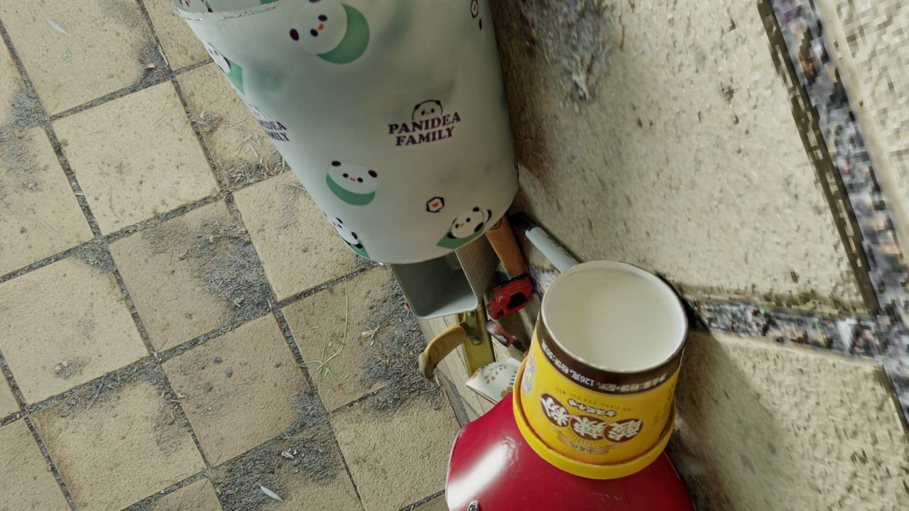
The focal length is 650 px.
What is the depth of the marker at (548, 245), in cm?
60.9
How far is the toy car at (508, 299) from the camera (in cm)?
78.4
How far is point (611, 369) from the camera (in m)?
0.395
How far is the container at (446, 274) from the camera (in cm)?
78.1
